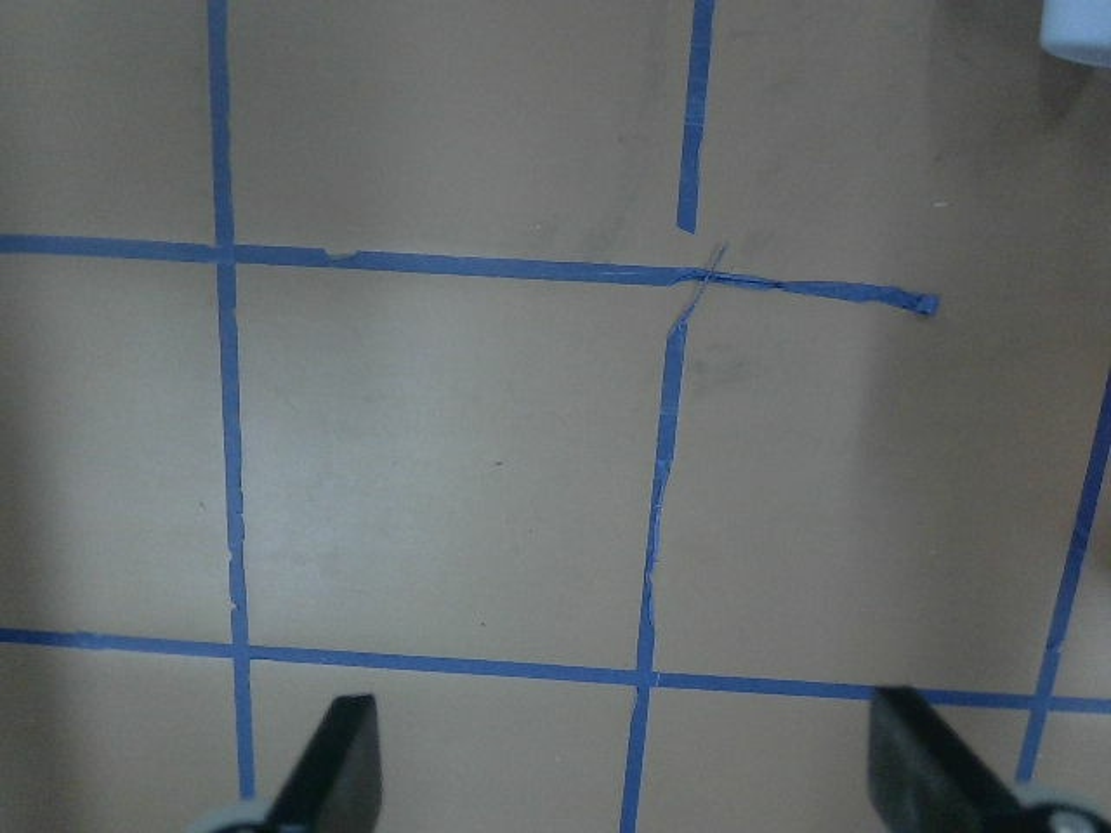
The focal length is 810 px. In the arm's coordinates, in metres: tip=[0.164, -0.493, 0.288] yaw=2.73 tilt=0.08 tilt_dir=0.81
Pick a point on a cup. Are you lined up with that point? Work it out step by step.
Cup: at (1080, 26)
Spot straight below the gripper: (598, 431)
Gap right in the image ~ 0.211 m
Gap up in the image ~ 0.188 m
Image right, in the arm's axes = (cos(yaw), sin(yaw)) = (cos(2.73), sin(2.73)) = (-0.916, 0.400)
Image up, in the arm's axes = (-sin(yaw), cos(yaw)) = (-0.400, -0.916)
Move = gap right * image right + gap up * image up = 0.211 * (-0.916, 0.400) + 0.188 * (-0.400, -0.916) = (-0.268, -0.088) m
New position = tip + move = (0.164, -0.493) + (-0.268, -0.088) = (-0.104, -0.581) m
Distance to move = sqrt((-0.268)**2 + (-0.088)**2) = 0.282 m
Lined up (within 0.02 m)? 0.282 >= 0.02, so no
